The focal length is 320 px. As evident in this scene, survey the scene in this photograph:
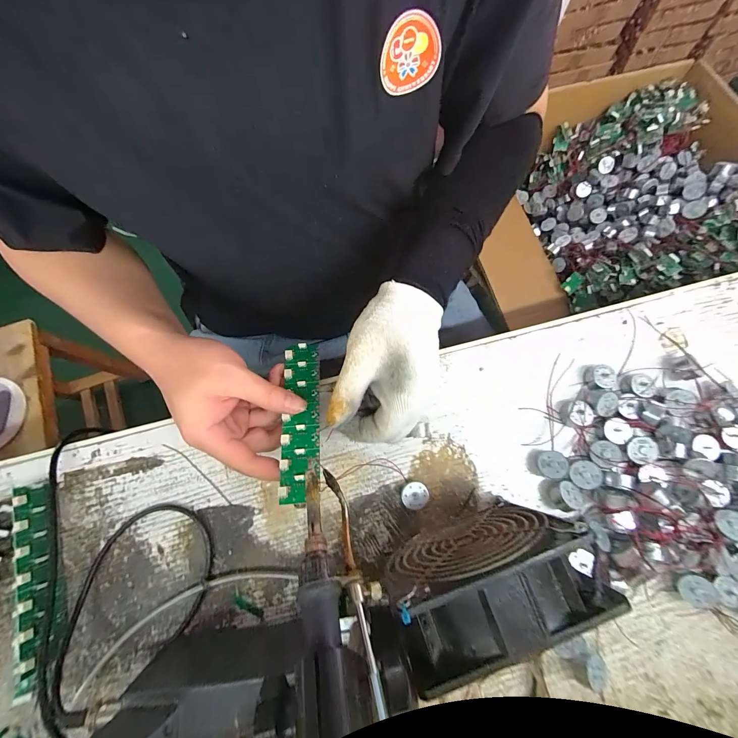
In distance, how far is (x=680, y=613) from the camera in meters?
0.27

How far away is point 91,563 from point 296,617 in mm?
183

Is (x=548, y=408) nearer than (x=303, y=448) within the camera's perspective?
No

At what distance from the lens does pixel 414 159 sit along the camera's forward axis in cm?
27.3

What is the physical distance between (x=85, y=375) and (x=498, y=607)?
114.4 centimetres

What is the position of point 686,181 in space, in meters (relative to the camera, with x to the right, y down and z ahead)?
(0.465, -0.275, 0.469)

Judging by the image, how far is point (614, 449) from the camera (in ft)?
0.93

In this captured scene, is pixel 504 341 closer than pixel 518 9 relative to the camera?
No

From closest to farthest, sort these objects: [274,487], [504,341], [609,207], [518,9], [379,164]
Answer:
[518,9] → [379,164] → [274,487] → [504,341] → [609,207]

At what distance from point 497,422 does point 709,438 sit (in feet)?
0.61

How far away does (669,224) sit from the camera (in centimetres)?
44.9

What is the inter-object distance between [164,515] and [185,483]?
30 millimetres

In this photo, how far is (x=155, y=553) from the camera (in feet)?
0.91

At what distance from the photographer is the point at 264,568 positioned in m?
0.28

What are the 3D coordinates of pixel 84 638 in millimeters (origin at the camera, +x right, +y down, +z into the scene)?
(-233, 220, 261)

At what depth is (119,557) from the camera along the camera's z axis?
276mm

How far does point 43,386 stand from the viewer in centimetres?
63.9

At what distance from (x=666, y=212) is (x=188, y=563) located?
722 millimetres

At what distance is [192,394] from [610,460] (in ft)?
1.15

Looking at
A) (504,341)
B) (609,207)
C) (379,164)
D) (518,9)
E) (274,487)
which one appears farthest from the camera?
(609,207)

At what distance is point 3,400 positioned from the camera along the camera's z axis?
1.974 ft

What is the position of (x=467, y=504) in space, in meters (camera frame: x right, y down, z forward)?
(0.089, 0.123, 0.291)

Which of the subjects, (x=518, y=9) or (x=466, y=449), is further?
(x=466, y=449)
